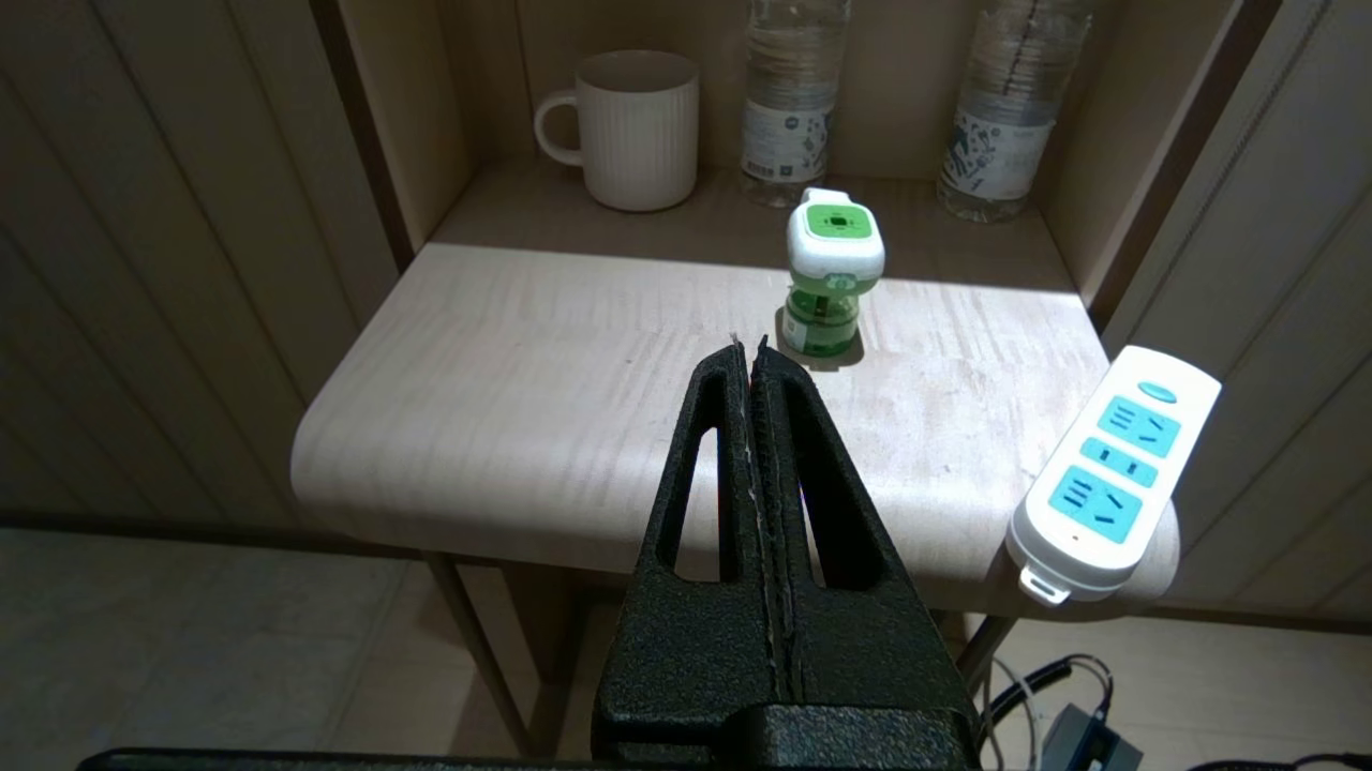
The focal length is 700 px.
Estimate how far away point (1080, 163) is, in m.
0.490
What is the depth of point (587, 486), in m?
0.368
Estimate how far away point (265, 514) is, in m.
1.111
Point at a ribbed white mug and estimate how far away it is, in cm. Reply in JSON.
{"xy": [659, 126], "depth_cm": 50.7}
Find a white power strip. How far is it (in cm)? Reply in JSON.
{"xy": [1084, 523], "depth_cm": 30.5}
